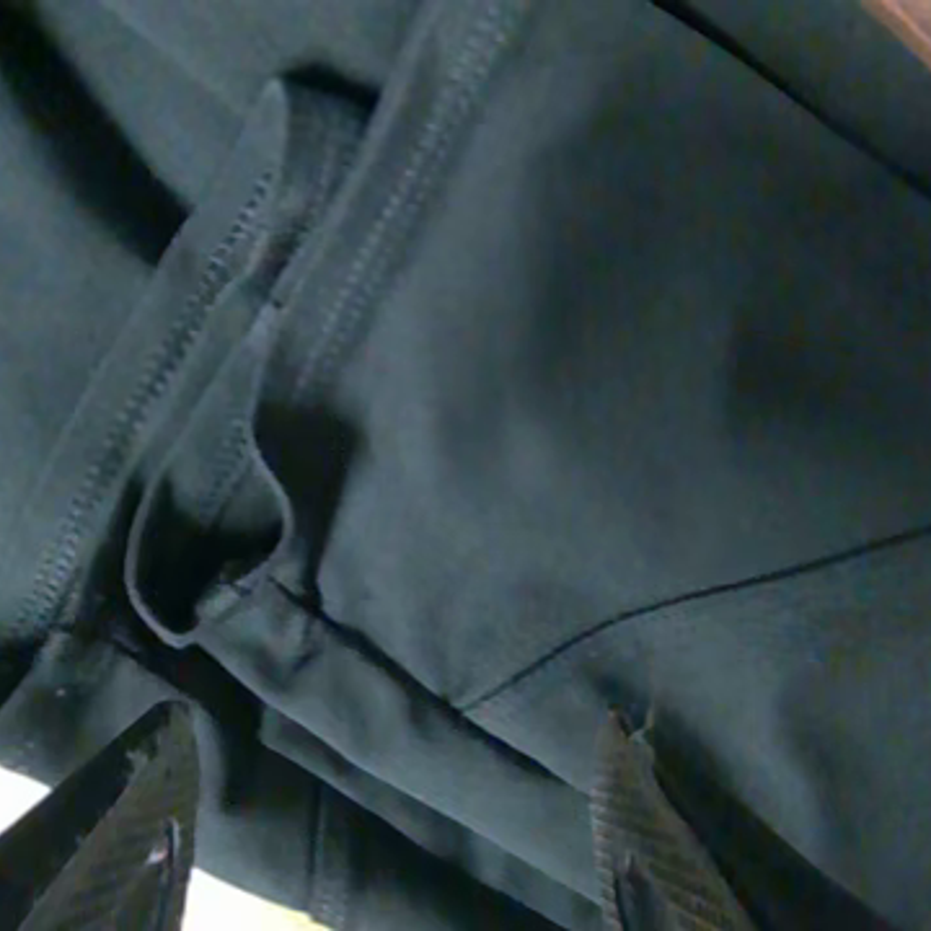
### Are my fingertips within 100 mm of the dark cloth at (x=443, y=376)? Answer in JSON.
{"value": true}

